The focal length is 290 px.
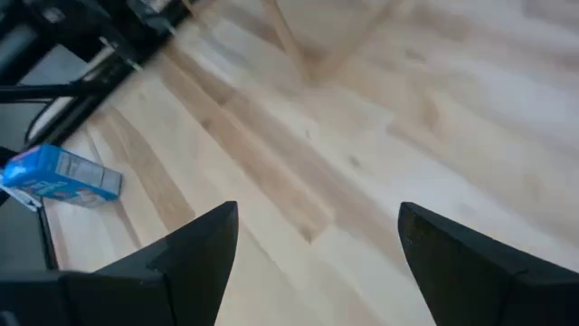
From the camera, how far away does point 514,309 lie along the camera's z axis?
5.7 centimetres

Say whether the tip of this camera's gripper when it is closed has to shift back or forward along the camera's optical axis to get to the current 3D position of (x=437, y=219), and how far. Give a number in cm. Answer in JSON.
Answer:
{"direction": "back", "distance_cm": 2.1}

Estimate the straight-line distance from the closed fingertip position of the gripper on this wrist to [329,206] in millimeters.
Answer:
232

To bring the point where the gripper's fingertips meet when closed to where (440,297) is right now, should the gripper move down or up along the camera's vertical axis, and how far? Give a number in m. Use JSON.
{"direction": "down", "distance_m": 0.019}

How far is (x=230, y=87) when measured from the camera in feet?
1.63

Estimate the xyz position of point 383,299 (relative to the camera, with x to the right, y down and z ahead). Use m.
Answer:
(0.087, 0.128, 0.276)

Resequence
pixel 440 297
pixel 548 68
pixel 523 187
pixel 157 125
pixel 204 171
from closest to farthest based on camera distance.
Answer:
pixel 440 297 < pixel 523 187 < pixel 548 68 < pixel 204 171 < pixel 157 125

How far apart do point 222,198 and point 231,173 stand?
3.8cm

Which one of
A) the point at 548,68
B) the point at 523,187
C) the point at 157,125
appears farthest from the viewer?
the point at 157,125

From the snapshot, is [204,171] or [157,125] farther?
[157,125]

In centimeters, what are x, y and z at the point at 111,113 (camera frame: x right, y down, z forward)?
(-37.8, -10.8, 60.7)

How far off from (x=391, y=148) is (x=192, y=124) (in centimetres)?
32.5

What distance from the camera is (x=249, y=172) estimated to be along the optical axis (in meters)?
0.40

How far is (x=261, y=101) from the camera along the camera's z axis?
45.1cm

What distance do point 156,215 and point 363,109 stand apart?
0.33 meters

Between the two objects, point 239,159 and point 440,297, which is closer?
point 440,297

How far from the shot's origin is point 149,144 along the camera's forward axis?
50.8 cm

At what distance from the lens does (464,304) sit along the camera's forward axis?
7.1cm

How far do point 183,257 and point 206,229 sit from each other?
0.01 meters

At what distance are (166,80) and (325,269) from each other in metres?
0.49

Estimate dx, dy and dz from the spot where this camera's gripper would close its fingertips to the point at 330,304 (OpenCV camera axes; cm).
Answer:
(2.9, 12.2, 18.2)

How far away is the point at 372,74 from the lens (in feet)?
1.30

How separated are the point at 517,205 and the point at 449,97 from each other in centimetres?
13.9

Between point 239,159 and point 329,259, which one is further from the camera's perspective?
point 239,159

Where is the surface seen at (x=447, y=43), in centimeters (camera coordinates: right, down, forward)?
(20.2, -15.7, 37.5)

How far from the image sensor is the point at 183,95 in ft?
1.76

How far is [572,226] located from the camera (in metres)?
0.25
